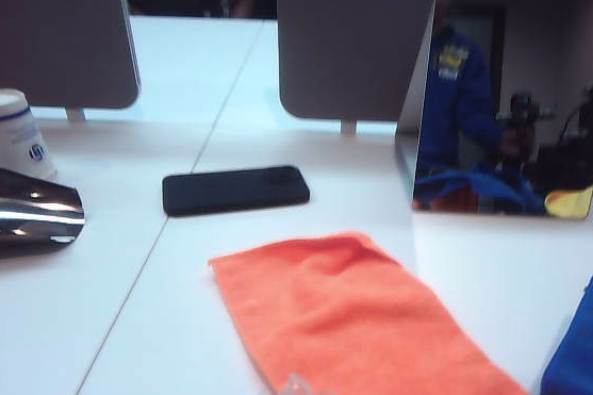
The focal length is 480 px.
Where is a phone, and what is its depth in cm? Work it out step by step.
Position in the image: (233, 191)
Edges: (163, 197), (304, 183)
Apparent span = sqrt((304 - 163)^2 + (197 - 183)^2) = 142 px
Physical span ≈ 15.9 cm
Distance from the camera = focal length * physical span / apparent span = 480 * 15.9 / 142 = 53.7 cm
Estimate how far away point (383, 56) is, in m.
0.647
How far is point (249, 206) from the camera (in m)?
0.532
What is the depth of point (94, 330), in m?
0.380
